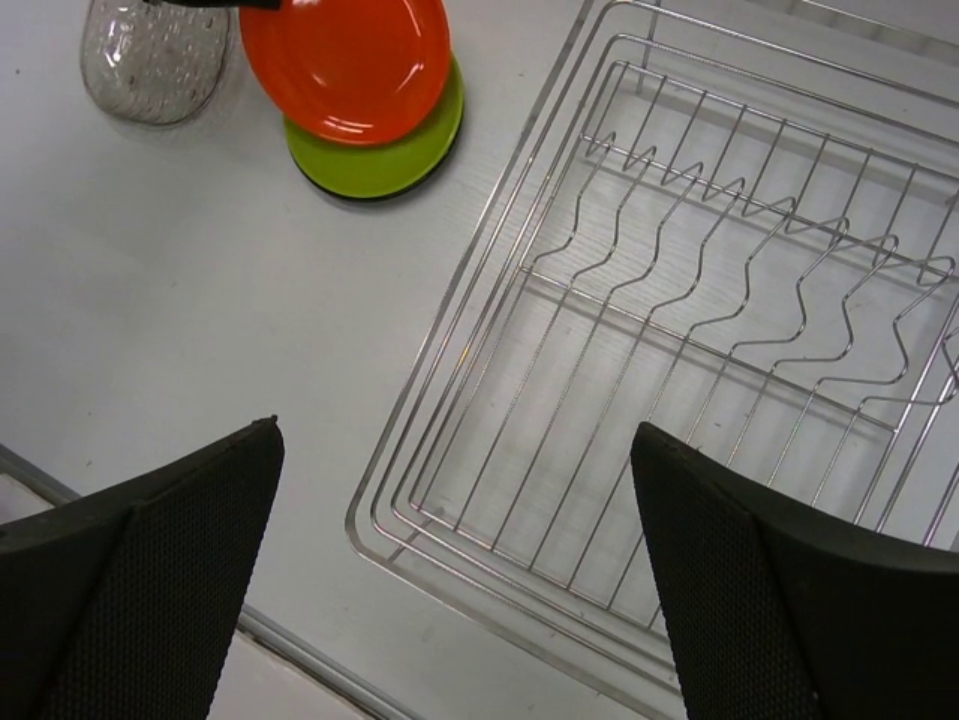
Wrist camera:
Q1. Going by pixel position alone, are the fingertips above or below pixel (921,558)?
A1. Above

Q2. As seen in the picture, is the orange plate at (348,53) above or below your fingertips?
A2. Above

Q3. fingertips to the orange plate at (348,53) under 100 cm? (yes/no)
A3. Yes

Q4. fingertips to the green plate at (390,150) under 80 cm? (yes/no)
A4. Yes

